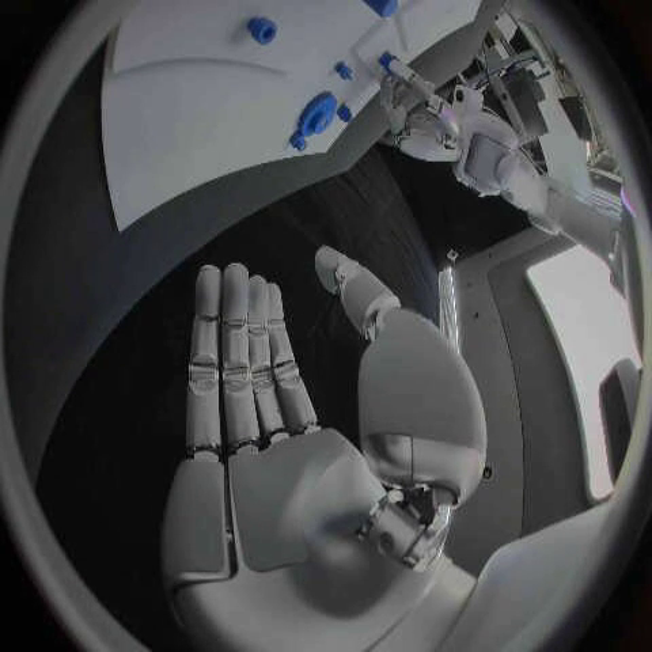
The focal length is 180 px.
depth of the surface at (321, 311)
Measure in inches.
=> 33.9 inches
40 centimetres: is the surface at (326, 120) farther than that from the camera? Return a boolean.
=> False
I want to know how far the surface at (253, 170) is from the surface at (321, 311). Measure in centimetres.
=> 65.7 centimetres
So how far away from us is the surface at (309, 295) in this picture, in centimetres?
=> 83.2 centimetres
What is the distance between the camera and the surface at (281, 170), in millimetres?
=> 299 millimetres
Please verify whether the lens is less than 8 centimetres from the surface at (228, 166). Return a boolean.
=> False
